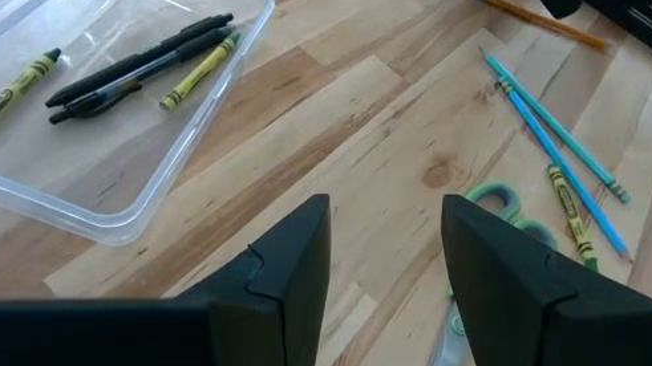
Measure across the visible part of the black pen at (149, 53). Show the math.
Physical span ≈ 14.1 cm
Edge pixels: (45, 105), (230, 14)
Span in pixels = √((230 − 45)² + (105 − 14)²) = 206 px
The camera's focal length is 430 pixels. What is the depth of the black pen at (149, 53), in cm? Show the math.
Depth = focal length × physical span ÷ span in pixels = 430 × 14.1 ÷ 206 = 29.4 cm
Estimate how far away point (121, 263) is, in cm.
22.1
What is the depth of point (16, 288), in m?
0.201
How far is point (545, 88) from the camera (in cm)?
42.5
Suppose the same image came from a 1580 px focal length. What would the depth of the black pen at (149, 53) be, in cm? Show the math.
Depth = focal length × physical span ÷ span in pixels = 1580 × 14.1 ÷ 206 = 108.1 cm
